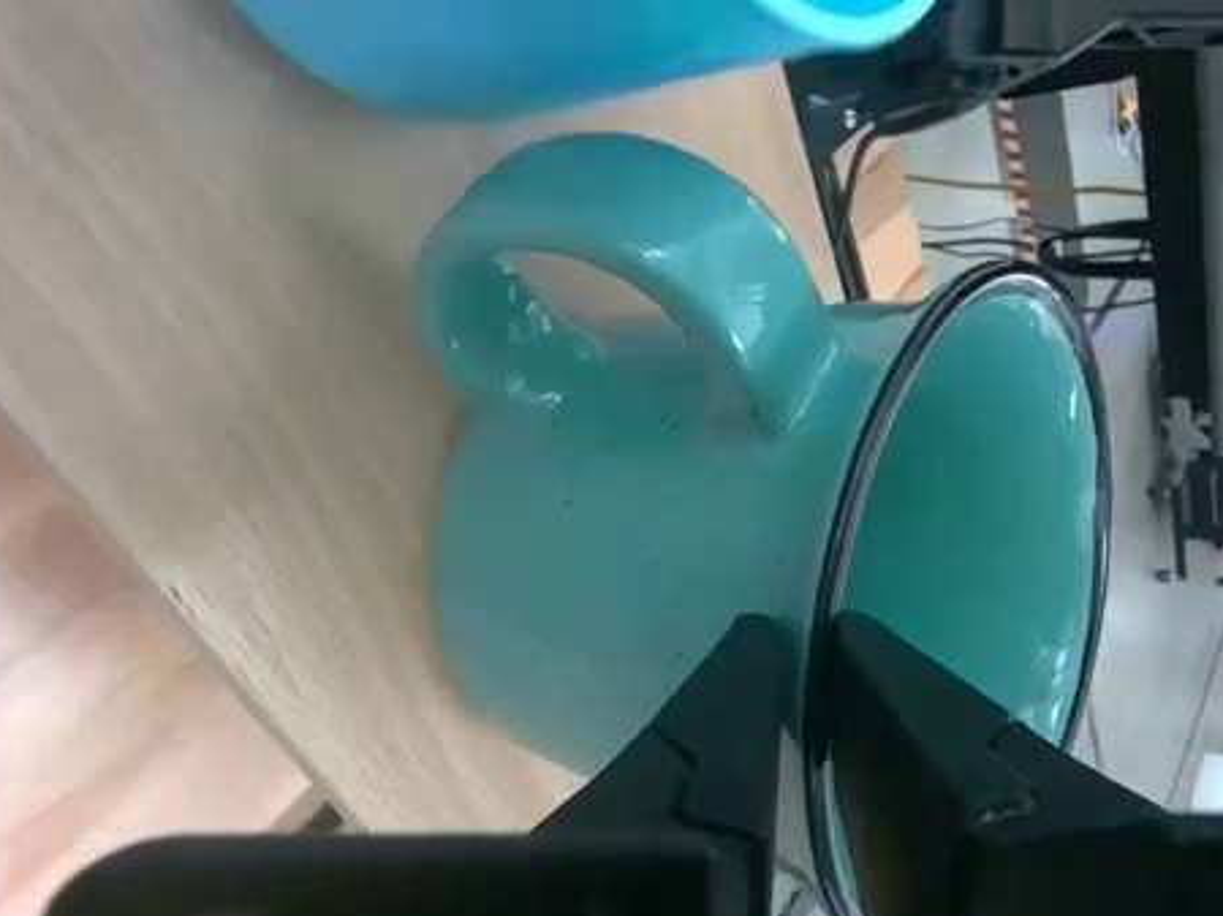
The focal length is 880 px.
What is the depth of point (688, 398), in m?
0.133
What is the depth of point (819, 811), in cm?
9.9
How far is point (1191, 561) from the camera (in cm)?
456.4
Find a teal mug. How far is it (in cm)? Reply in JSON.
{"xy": [803, 460], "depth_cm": 11.3}
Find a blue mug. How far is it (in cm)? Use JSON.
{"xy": [466, 58], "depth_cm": 11.0}
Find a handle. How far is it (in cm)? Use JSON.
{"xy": [604, 199], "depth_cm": 11.1}
